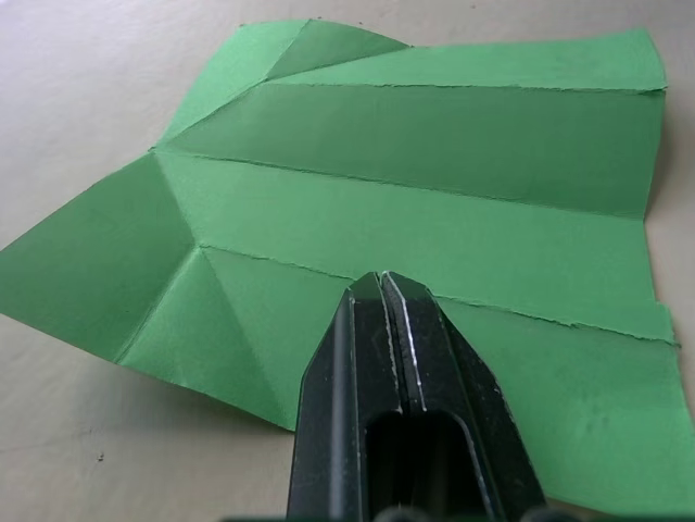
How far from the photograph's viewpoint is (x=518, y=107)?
12.3 centimetres

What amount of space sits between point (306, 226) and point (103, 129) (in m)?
0.081

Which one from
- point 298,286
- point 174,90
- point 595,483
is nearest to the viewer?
point 595,483

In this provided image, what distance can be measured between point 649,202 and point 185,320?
0.126 metres

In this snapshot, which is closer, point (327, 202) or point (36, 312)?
point (36, 312)

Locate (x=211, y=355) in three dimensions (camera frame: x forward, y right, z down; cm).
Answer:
(9.8, -3.1, 2.2)

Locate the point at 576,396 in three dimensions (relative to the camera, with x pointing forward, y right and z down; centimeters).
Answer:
(8.7, 4.7, 2.8)

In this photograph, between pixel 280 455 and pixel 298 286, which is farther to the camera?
pixel 298 286

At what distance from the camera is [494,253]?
11.0 centimetres

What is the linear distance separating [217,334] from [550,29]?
16.2cm

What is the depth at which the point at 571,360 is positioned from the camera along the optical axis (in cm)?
9.1

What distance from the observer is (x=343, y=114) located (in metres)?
0.134

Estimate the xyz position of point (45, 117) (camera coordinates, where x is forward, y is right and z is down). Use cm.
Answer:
(15.2, -10.9, -5.1)

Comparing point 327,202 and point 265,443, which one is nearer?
point 265,443

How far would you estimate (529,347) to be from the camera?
9.4 centimetres

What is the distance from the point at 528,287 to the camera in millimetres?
103

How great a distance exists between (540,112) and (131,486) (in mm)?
138

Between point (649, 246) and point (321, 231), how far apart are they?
0.086 metres

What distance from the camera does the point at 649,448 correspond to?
0.265 ft

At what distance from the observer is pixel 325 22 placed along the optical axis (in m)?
0.160

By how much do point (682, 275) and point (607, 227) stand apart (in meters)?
0.021

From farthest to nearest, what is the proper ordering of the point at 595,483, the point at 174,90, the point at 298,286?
1. the point at 174,90
2. the point at 298,286
3. the point at 595,483

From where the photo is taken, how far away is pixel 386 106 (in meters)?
0.132
